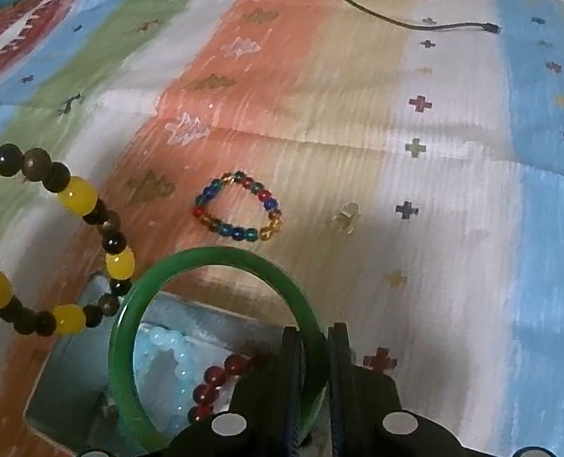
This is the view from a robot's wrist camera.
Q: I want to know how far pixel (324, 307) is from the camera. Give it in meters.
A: Looks like 0.264m.
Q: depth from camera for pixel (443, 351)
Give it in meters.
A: It's roughly 0.236m from the lens.
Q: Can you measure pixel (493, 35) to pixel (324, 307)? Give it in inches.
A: roughly 14.8in
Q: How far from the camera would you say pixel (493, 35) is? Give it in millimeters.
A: Approximately 419mm.
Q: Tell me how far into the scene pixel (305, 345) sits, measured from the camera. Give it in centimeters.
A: About 11.8cm from the camera.
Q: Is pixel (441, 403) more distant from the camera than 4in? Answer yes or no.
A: yes
